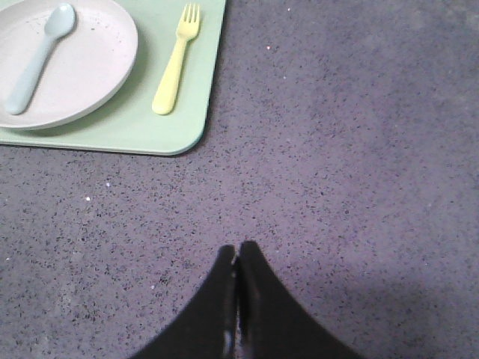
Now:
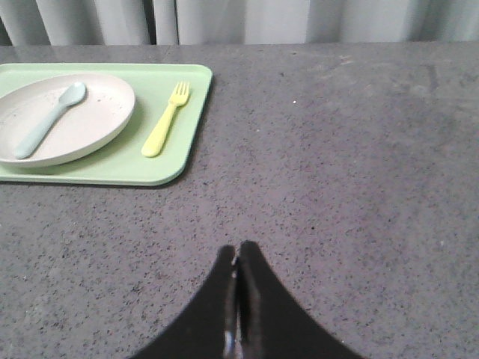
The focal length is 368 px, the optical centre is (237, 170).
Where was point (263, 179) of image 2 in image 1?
[291, 146]
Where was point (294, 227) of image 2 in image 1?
[326, 211]
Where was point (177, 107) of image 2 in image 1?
[188, 41]
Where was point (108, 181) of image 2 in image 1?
[120, 148]
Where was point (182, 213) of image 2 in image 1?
[204, 189]
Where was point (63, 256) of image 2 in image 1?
[83, 239]
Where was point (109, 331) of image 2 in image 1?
[142, 325]
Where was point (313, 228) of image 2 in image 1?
[347, 212]
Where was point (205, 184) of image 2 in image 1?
[227, 152]
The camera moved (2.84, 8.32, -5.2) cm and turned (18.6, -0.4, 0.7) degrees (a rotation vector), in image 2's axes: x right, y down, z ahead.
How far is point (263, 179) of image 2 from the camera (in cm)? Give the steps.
Match in image 1: (291, 146)
Lens distortion: small
With the camera's turn undone = (291, 146) rotated by (-18.6, 0.4, -0.7) degrees = (296, 267)
Parallax in y = 267 − 179 = 88 px
Pixels from centre = 267 − 170 = 97 px
Depth = (focal length × move down − pixels from centre × move ahead) ÷ parallax = (368 × 8.32 − 97 × (-5.2)) ÷ 88 = (3061.76 − (-504.4)) ÷ 88 = 3566.16 ÷ 88 = 40.5 cm
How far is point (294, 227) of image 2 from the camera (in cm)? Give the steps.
Match in image 1: (326, 211)
Lens distortion: small
With the camera's turn undone = (326, 211) rotated by (-18.6, 0.4, -0.7) degrees = (339, 340)
Parallax in y = 340 − 227 = 113 px
Pixels from centre = 340 − 170 = 170 px
Depth = (focal length × move down − pixels from centre × move ahead) ÷ parallax = (368 × 8.32 − 170 × (-5.2)) ÷ 113 = (3061.76 − (-884)) ÷ 113 = 3945.76 ÷ 113 = 34.9 cm
